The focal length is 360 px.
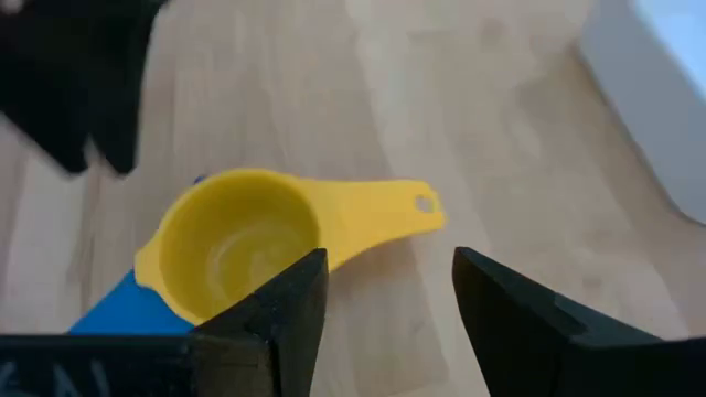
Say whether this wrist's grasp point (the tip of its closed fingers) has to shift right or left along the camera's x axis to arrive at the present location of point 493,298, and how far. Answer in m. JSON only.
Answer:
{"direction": "right", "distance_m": 0.021}

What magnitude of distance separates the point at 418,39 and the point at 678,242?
0.226 meters

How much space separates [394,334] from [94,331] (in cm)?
14.0

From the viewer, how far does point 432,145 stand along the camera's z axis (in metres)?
0.244

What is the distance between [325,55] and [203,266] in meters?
0.183

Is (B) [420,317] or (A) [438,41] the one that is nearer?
(B) [420,317]

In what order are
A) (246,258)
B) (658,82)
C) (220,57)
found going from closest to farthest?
(246,258), (658,82), (220,57)

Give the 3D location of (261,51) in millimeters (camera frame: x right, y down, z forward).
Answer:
(-72, -117, 276)

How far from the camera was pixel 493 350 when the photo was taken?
0.266 ft

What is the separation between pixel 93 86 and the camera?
0.434 ft

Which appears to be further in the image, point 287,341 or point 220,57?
point 220,57

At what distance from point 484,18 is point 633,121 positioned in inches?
5.55

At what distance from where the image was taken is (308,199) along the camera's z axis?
166 mm

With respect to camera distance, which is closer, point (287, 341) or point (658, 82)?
point (287, 341)

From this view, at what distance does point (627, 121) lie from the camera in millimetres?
247

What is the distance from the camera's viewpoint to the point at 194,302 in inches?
6.24

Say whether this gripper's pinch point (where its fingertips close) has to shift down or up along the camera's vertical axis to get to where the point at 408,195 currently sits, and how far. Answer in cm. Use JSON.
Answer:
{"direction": "up", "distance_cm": 2.2}

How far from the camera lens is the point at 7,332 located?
187mm

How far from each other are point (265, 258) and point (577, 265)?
0.600 feet

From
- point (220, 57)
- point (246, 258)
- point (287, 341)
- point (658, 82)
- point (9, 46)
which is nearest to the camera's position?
point (287, 341)

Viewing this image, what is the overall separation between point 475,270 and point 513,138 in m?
0.189

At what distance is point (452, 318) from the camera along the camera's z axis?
0.645ft

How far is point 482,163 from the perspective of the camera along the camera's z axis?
0.783 ft

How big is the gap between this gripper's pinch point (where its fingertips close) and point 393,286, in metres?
0.099

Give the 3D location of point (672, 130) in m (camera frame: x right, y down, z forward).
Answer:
(0.194, -0.044, 0.216)

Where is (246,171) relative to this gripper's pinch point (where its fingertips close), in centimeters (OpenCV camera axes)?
(-6.3, -3.3, 6.3)

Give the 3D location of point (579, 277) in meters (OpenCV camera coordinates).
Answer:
(0.132, 0.044, 0.208)
